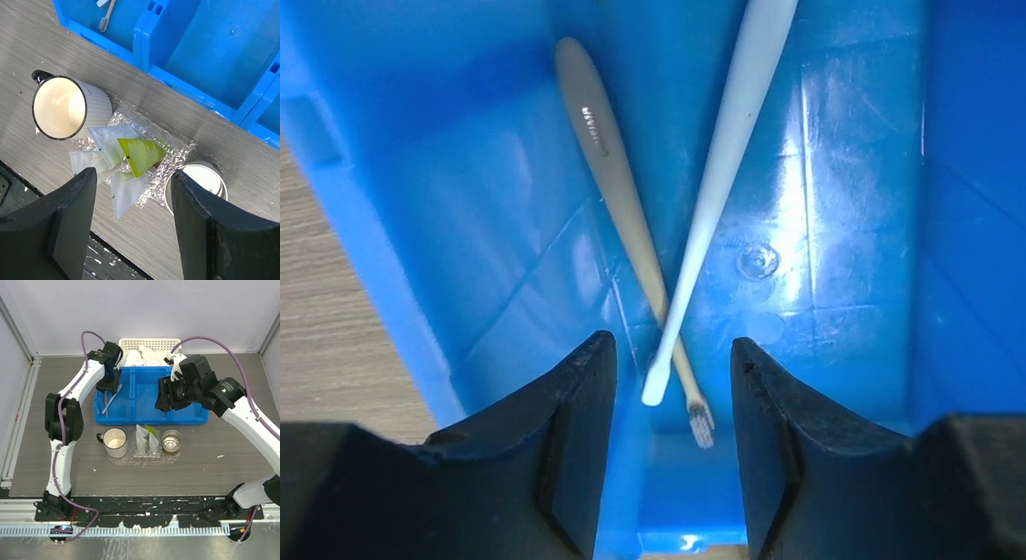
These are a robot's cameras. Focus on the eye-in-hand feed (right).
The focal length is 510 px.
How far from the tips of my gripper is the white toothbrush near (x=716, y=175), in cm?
6.4 centimetres.
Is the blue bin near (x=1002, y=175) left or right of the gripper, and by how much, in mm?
87 millimetres right.
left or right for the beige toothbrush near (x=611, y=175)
Left.
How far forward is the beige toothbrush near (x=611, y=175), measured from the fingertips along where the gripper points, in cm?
6.5 centimetres.
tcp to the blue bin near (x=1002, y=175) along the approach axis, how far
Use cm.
2.3 centimetres.
